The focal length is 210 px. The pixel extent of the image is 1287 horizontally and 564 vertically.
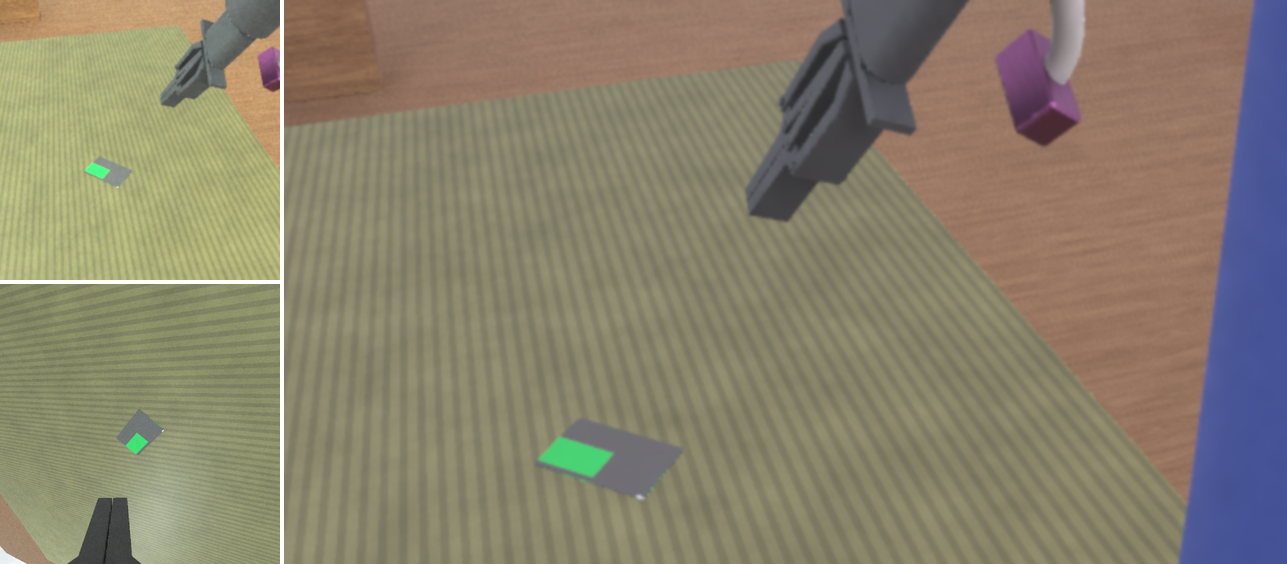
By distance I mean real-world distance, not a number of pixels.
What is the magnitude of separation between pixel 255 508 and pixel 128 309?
1.197 ft

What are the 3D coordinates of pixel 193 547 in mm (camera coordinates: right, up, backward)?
(126, -291, -493)

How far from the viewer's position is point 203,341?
26.4 cm

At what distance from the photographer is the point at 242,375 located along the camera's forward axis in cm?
26.8

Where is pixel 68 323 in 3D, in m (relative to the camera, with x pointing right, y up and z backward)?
(-0.106, 0.147, -0.316)

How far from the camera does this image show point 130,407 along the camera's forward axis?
35.2 cm

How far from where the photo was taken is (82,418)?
40.7cm

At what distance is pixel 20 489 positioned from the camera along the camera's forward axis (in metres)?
0.717

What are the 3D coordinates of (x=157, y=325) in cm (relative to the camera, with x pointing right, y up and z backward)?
(2.0, 12.2, -27.3)

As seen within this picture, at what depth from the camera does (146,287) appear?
257 mm

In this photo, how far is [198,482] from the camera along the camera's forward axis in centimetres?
38.2

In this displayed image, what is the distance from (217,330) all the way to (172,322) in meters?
0.053

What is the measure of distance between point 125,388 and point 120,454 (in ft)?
0.474

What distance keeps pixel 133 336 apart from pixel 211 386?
4.82 inches

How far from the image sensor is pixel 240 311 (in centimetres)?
23.8

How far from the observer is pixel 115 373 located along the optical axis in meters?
0.329
